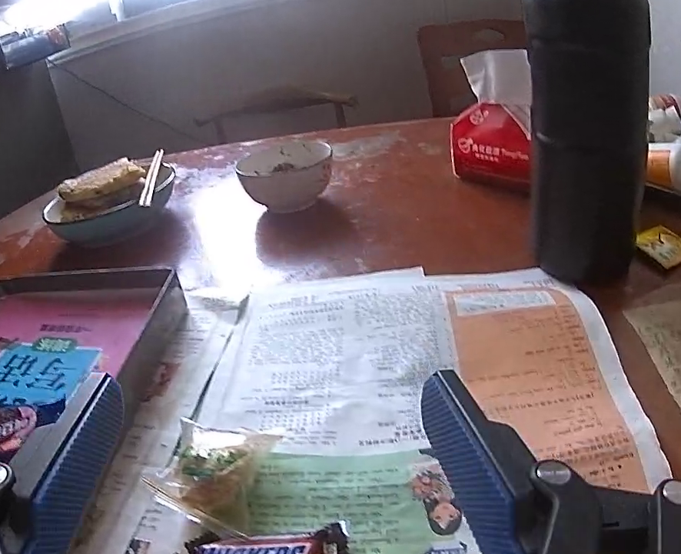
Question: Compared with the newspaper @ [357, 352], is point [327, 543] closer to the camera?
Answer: yes

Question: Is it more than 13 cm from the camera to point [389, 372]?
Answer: yes

